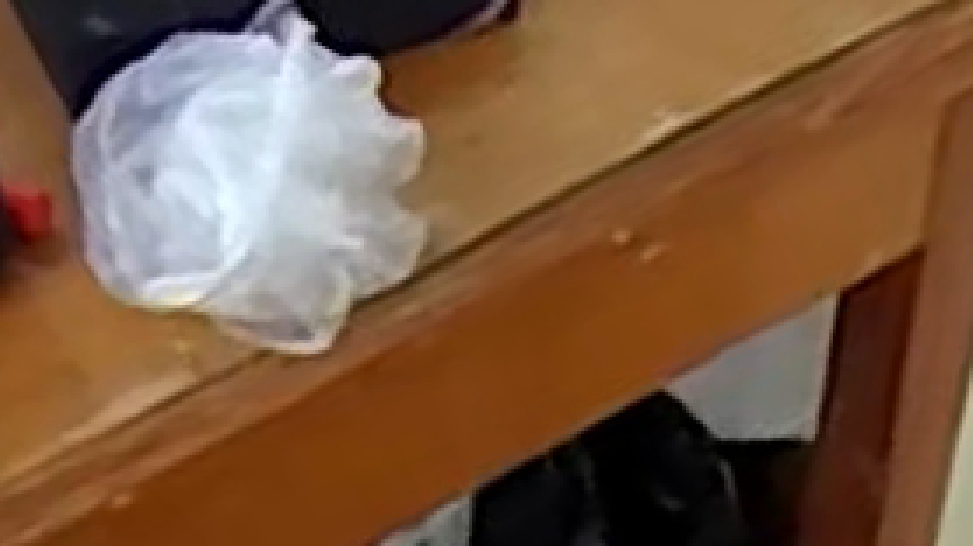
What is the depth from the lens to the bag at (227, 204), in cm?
66.6
